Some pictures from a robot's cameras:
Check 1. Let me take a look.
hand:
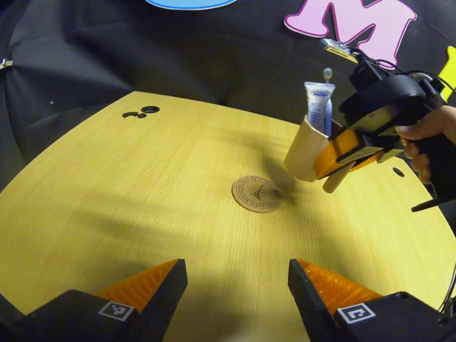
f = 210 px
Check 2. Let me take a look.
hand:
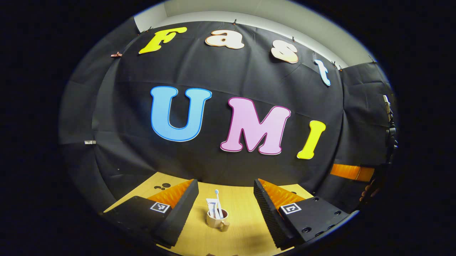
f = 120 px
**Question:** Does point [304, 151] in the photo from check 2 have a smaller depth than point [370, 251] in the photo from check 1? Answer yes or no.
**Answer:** no

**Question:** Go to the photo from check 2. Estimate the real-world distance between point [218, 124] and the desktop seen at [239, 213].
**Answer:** roughly 21 inches

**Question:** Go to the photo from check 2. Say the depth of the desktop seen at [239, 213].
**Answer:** roughly 17 inches

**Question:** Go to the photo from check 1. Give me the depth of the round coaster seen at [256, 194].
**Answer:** roughly 14 inches

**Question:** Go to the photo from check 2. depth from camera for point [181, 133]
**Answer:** roughly 22 inches

